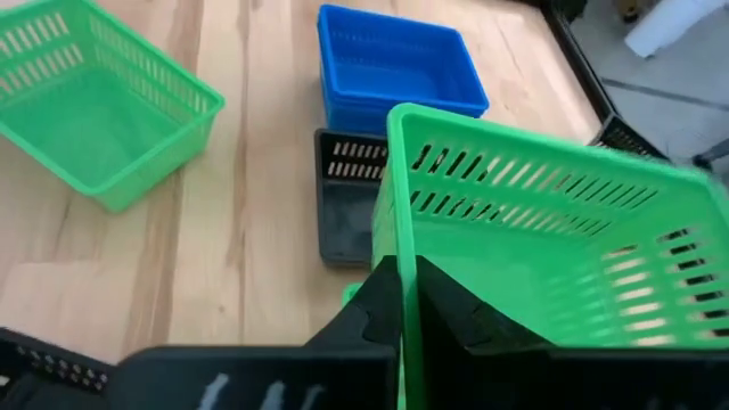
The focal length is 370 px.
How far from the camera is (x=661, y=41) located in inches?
91.94

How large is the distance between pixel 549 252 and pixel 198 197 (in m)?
0.246

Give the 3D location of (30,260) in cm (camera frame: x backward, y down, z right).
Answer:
(-23.4, 3.4, -21.2)

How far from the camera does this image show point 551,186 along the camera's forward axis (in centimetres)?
16.0

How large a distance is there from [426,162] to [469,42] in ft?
1.419

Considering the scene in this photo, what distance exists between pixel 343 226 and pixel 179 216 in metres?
0.126

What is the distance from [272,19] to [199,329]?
1.096 feet

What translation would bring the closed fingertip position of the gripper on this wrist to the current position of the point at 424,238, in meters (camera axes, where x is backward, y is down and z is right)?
(-0.062, -0.004, 0.019)

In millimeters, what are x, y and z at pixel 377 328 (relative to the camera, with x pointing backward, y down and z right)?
(-63, 21, 3)

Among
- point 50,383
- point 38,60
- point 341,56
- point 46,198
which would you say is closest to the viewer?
point 50,383

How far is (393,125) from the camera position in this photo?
0.397 ft

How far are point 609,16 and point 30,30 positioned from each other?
324.2 cm

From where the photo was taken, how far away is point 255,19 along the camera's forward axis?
1.315 ft

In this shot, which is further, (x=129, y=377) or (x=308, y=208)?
(x=308, y=208)

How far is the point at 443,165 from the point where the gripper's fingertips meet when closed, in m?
0.057

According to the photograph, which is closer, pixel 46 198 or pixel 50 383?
pixel 50 383

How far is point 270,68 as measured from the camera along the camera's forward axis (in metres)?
0.373

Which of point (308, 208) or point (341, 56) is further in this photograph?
point (341, 56)

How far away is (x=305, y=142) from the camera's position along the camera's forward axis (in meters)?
0.341

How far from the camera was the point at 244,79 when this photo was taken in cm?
35.6

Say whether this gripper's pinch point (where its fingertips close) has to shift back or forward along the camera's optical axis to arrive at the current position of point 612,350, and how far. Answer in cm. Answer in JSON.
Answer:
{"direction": "back", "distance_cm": 7.4}

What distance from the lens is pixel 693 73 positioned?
8.144ft

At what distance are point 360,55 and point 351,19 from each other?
0.042 meters

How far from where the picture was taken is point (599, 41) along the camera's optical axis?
7.638ft

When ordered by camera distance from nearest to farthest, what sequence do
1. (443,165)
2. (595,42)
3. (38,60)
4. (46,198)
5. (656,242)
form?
(443,165)
(656,242)
(46,198)
(38,60)
(595,42)

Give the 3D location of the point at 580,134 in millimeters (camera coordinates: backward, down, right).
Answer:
(-479, -94, 287)

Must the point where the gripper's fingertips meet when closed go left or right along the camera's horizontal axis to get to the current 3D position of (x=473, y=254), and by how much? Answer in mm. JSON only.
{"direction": "right", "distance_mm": 43}
